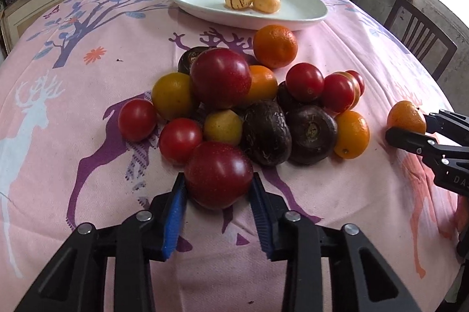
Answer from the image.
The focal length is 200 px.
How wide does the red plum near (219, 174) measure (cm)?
About 3.7 cm.
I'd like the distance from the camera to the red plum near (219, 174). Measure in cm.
About 9.9 cm.
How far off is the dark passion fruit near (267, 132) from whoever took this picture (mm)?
About 113 mm.
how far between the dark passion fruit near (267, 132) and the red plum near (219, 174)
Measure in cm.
About 3.8 cm.
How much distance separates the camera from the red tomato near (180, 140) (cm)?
About 12.0 cm.
